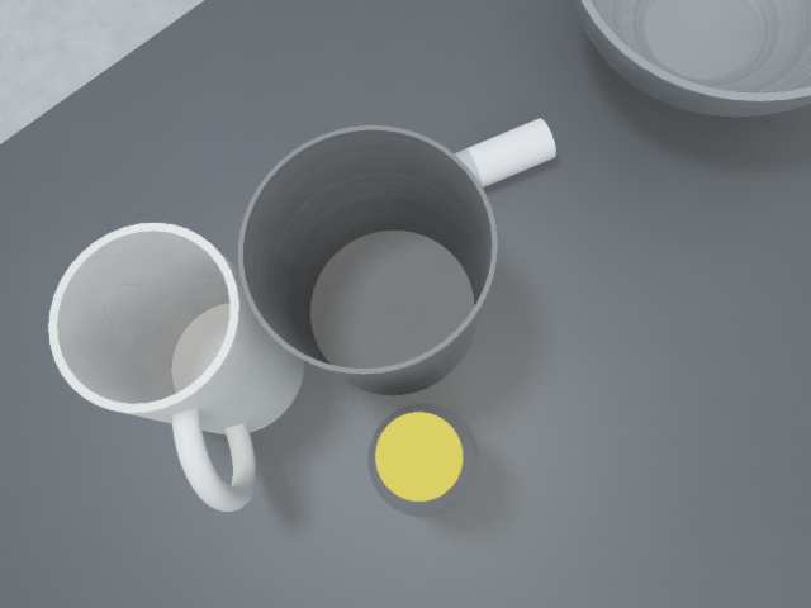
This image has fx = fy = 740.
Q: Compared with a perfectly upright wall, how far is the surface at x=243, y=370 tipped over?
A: roughly 0°
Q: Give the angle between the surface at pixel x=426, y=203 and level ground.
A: roughly 87°
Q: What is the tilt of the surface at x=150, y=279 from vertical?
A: roughly 0°
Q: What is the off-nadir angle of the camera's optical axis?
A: roughly 15°
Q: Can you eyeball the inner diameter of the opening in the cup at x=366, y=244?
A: roughly 3.5 inches
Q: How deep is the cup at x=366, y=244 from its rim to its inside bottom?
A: roughly 3.8 inches
